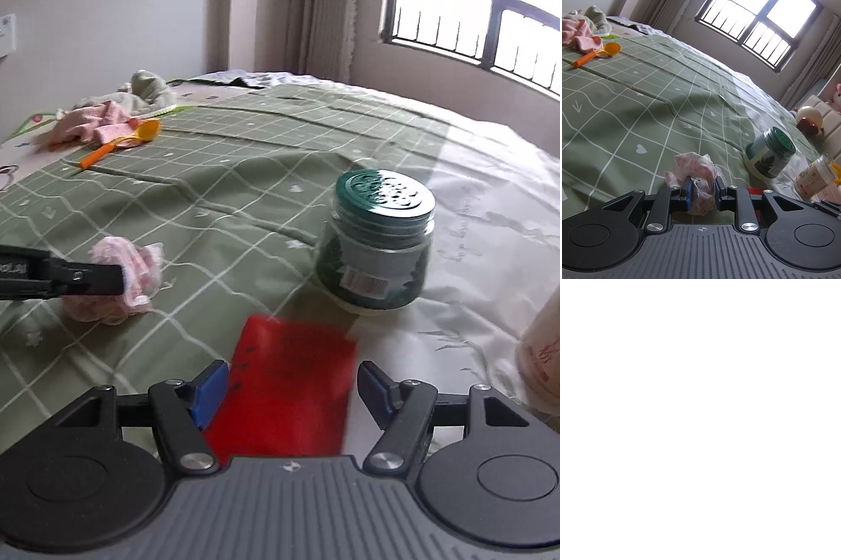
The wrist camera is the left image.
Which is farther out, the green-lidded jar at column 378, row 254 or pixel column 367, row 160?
Pixel column 367, row 160, I'd say.
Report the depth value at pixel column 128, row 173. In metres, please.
Approximately 0.35 metres.
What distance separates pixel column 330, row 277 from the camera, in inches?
I'd say 8 inches.
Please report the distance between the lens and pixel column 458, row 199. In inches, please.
About 14 inches.
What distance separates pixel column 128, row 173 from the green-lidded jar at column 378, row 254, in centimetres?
I'd say 32 centimetres.
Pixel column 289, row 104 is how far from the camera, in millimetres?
Its depth is about 685 millimetres.
